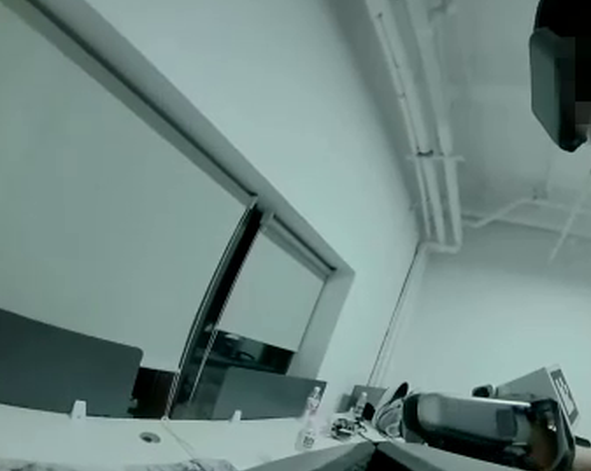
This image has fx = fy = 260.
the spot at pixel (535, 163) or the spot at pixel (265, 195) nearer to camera the spot at pixel (265, 195)
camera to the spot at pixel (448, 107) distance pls 2.05 m
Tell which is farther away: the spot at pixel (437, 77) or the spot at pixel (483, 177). the spot at pixel (483, 177)
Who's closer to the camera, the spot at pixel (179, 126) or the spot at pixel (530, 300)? the spot at pixel (179, 126)
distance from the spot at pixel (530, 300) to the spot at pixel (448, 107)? 2.02 m
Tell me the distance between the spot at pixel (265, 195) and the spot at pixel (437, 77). 1.55 m
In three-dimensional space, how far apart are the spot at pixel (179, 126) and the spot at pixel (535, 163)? 2.85 m
